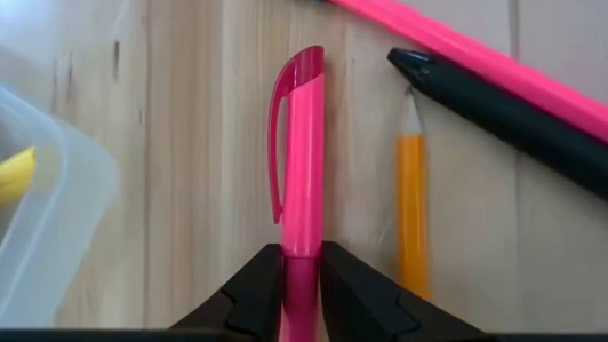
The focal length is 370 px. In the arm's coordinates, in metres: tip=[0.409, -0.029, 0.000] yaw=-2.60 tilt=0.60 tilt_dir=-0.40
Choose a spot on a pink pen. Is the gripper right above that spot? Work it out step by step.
Pink pen: pixel (300, 159)
Spot straight below the gripper: (303, 262)
Error right in the picture ≈ 0.003 m
Error up in the picture ≈ 0.028 m
Picture right, in the arm's axes = (cos(yaw), sin(yaw)) = (cos(-2.60), sin(-2.60)) = (-0.857, -0.516)
Picture up, in the arm's axes = (-sin(yaw), cos(yaw)) = (0.516, -0.857)
Move = error right · picture right + error up · picture up = 0.003 · (-0.857, -0.516) + 0.028 · (0.516, -0.857) = (0.012, -0.026) m
Target = tip + move = (0.409, -0.029) + (0.012, -0.026) = (0.421, -0.055) m
Length of the move = √(0.012² + (-0.026)²) = 0.029 m
Lined up (within 0.02 m)? 0.029 ≥ 0.02, so no
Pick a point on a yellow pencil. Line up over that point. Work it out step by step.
Yellow pencil: pixel (412, 211)
Spot straight below the gripper: (303, 262)
Error right in the picture ≈ 0.031 m
Error up in the picture ≈ 0.014 m
Picture right, in the arm's axes = (cos(yaw), sin(yaw)) = (cos(-2.60), sin(-2.60)) = (-0.857, -0.516)
Picture up, in the arm's axes = (-sin(yaw), cos(yaw)) = (0.516, -0.857)
Move = error right · picture right + error up · picture up = 0.031 · (-0.857, -0.516) + 0.014 · (0.516, -0.857) = (-0.019, -0.028) m
Target = tip + move = (0.409, -0.029) + (-0.019, -0.028) = (0.390, -0.057) m
Length of the move = √((-0.019)² + (-0.028)²) = 0.034 m
Lined up already (within 0.02 m)? 0.034 ≥ 0.02, so no
